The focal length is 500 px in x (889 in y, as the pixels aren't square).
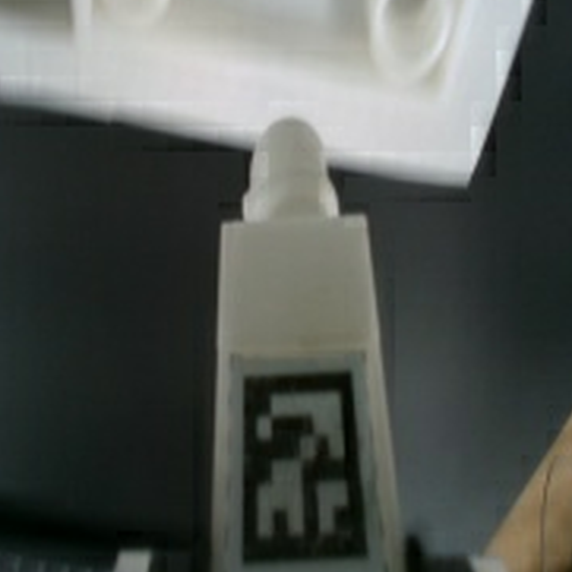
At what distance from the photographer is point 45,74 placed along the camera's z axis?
0.216 meters

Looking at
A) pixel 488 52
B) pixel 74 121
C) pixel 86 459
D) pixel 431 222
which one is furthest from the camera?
pixel 86 459

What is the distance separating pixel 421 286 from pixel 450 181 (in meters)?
0.050

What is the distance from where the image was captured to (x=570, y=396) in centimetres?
37.8

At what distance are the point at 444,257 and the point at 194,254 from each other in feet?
0.503

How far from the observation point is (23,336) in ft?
1.086

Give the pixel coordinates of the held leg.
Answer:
(298, 361)

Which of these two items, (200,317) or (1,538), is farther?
(1,538)

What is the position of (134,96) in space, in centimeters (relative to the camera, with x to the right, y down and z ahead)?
(-6.8, -4.8, 22.2)

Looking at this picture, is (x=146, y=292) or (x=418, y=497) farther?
(x=418, y=497)

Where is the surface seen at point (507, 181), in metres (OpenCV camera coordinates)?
(0.124, -0.033, 0.285)

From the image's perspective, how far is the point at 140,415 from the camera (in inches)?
14.76

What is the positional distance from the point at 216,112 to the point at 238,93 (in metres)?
0.012

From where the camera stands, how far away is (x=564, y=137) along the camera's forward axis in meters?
0.273

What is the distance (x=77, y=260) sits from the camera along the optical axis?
302mm

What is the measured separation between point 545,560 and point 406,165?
88.53 inches

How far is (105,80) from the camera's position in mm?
218

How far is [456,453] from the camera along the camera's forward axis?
410 millimetres
